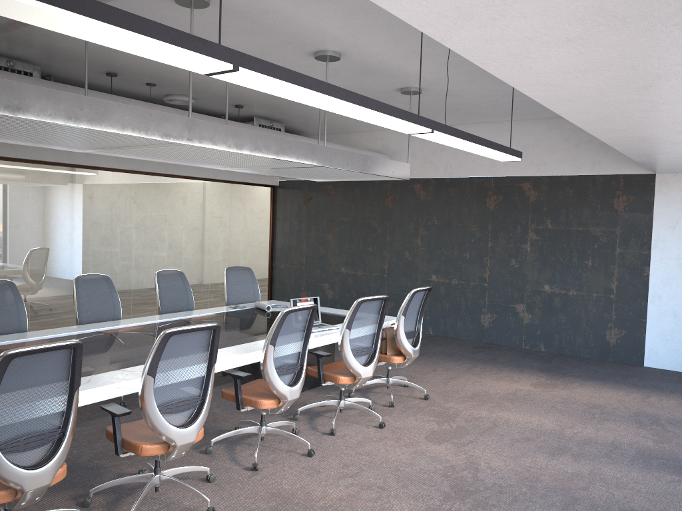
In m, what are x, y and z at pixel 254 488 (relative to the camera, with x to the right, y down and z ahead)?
(-0.57, 1.53, 3.89)

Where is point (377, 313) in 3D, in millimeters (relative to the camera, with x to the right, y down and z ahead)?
(324, 506, 5184)

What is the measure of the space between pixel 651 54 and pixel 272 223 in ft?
30.6

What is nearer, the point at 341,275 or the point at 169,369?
the point at 169,369

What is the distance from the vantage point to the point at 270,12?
450 centimetres

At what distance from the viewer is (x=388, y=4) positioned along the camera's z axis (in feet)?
6.83

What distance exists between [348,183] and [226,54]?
7853 millimetres

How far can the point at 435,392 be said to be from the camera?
20.5 ft

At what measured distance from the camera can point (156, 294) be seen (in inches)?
254

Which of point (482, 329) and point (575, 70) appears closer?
point (575, 70)

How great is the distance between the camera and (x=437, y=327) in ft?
31.3

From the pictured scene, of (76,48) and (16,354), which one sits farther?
(76,48)

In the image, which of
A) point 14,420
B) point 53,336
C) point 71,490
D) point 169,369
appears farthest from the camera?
point 53,336

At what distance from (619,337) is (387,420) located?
4297mm

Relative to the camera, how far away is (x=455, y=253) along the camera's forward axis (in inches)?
367

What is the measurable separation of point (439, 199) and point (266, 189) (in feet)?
11.7

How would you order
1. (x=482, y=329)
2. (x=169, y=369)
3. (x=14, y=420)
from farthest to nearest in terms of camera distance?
(x=482, y=329) → (x=169, y=369) → (x=14, y=420)

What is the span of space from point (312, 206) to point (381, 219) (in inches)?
60.3

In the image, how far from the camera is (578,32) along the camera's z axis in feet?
7.57

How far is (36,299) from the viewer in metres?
7.84

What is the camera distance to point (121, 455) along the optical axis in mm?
3449

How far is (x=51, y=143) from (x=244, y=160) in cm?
163

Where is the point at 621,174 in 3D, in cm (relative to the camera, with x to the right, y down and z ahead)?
(376, -109, 792)
